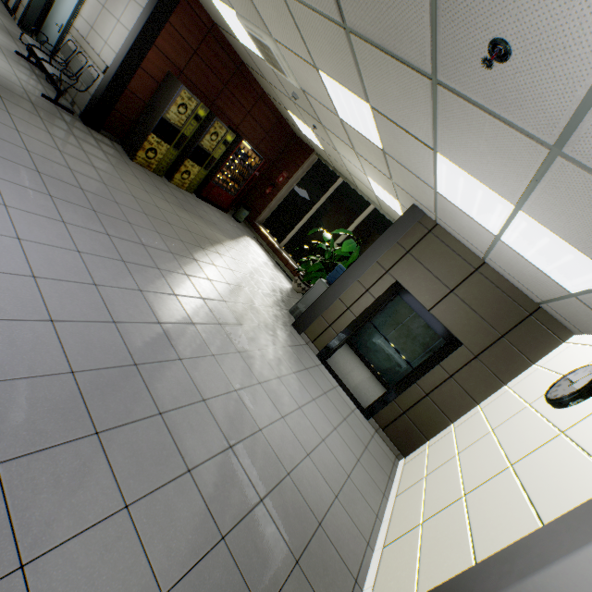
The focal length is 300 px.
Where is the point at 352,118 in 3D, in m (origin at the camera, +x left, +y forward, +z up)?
(-0.83, 4.30, 2.58)

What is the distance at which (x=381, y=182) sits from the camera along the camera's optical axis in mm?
5992

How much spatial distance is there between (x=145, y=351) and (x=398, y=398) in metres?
4.19

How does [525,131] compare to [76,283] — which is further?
[76,283]

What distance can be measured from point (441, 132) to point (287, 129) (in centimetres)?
784

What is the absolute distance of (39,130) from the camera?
4484mm

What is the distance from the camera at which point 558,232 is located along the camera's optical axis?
2.56 metres

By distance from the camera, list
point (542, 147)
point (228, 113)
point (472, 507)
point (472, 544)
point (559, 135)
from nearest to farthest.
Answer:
point (559, 135) < point (542, 147) < point (472, 544) < point (472, 507) < point (228, 113)

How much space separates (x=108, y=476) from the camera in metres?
1.83

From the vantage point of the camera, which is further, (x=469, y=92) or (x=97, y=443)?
(x=469, y=92)

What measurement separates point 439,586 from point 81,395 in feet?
8.94

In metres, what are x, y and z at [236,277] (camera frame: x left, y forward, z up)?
(1.19, 5.88, 0.36)

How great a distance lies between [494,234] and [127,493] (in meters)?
4.41

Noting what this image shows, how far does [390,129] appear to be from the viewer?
11.7 ft

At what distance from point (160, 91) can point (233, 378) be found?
253 inches

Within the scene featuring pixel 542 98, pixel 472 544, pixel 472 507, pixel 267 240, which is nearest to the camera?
pixel 542 98

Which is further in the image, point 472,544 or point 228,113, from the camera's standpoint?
point 228,113

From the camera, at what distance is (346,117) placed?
177 inches

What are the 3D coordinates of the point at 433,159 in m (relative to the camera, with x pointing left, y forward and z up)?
(-1.55, 3.33, 1.54)

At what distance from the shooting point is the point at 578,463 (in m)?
2.04

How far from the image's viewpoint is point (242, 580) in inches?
76.4

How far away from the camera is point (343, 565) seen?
103 inches

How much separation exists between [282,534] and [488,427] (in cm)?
278
